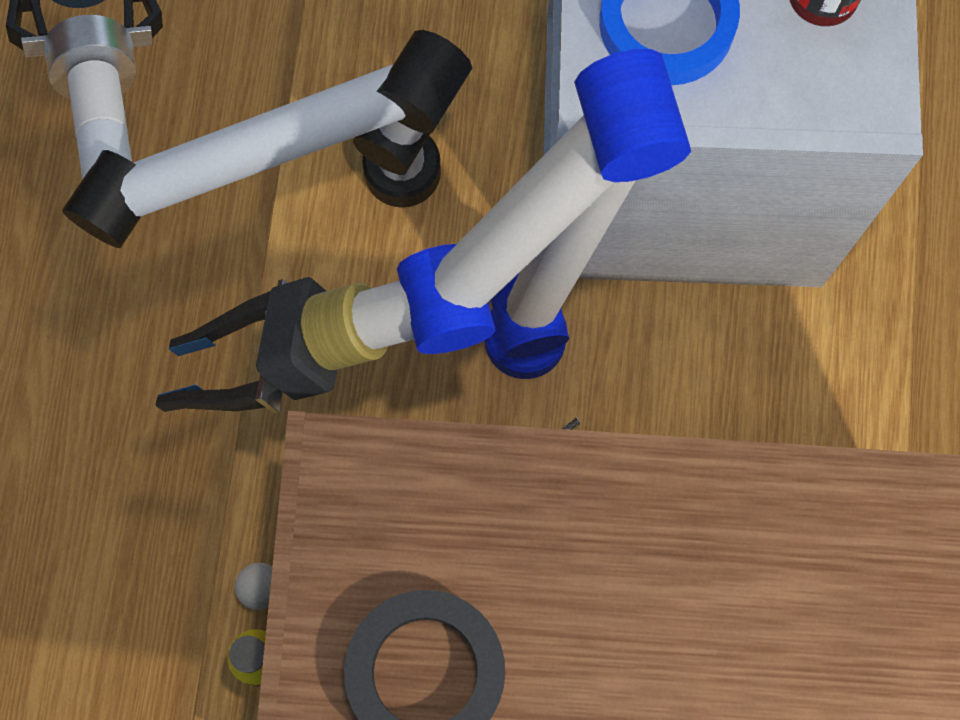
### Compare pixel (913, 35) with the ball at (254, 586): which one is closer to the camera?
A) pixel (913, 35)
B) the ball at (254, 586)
A

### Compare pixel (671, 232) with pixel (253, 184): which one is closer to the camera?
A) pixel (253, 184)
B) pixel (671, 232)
B

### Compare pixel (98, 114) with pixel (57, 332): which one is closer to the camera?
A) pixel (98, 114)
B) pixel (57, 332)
A

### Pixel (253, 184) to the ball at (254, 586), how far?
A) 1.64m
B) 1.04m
B

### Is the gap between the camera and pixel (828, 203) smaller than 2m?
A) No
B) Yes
B

